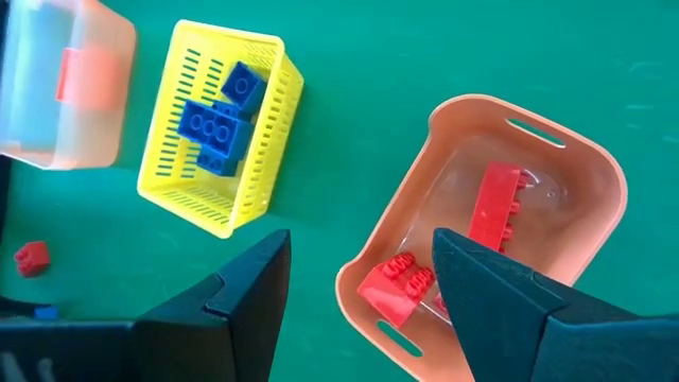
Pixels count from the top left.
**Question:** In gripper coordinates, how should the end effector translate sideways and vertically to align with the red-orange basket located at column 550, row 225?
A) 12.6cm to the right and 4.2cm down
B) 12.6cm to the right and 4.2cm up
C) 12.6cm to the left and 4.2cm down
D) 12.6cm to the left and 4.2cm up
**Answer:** A

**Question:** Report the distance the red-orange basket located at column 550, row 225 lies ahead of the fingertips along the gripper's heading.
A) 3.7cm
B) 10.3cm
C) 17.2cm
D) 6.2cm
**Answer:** B

